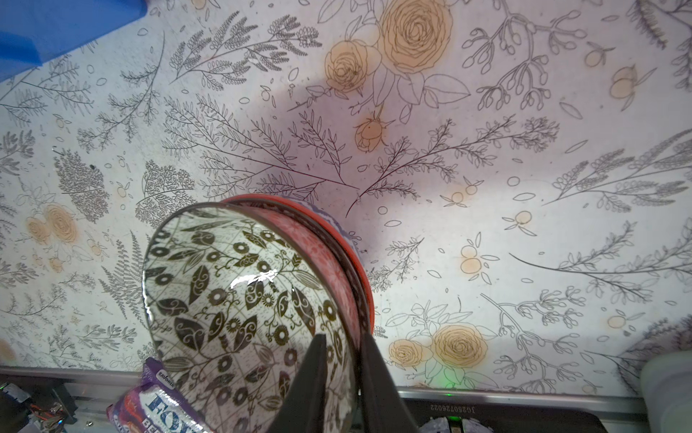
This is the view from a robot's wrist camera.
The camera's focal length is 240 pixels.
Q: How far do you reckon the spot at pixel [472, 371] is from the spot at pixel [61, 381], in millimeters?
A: 530mm
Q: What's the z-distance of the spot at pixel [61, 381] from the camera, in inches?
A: 13.4in
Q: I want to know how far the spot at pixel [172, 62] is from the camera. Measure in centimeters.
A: 17.1cm
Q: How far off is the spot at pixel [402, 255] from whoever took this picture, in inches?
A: 6.9in
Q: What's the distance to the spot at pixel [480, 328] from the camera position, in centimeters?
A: 17.8cm
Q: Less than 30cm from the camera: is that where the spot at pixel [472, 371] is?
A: Yes
